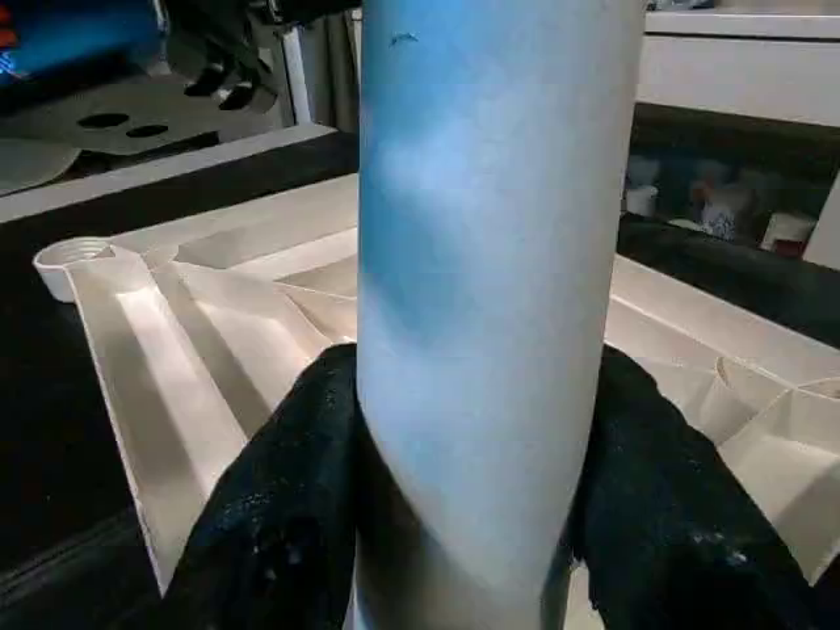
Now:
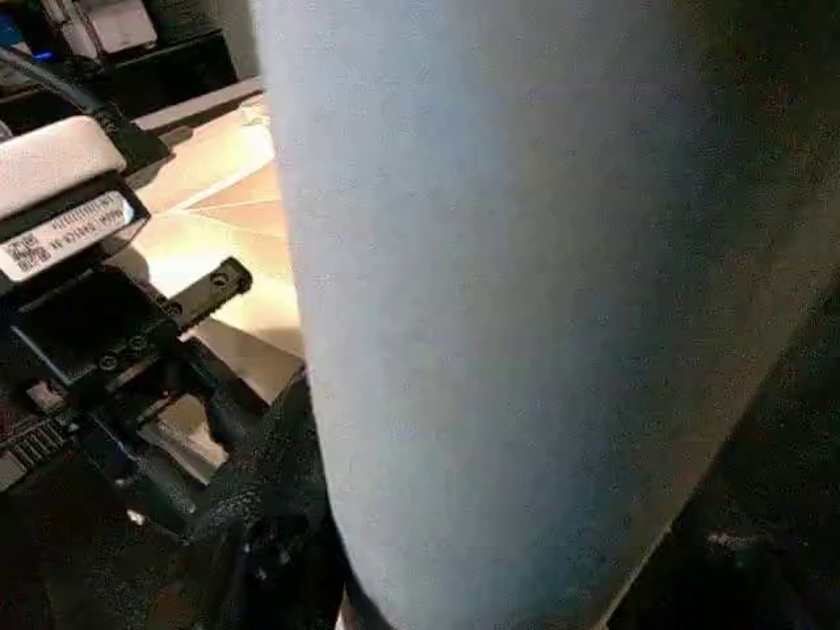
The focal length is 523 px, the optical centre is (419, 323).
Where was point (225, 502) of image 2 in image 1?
on the gripper
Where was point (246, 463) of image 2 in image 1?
on the gripper
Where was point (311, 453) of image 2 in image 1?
on the gripper
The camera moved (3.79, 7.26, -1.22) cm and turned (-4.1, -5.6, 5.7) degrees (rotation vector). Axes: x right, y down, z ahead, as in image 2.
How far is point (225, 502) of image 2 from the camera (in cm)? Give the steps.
Match in image 1: it moves with the camera, so can't triangulate
Depth ≈ 7.2 cm
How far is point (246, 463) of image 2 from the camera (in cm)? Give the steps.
Match in image 1: it moves with the camera, so can't triangulate
Depth ≈ 7.7 cm
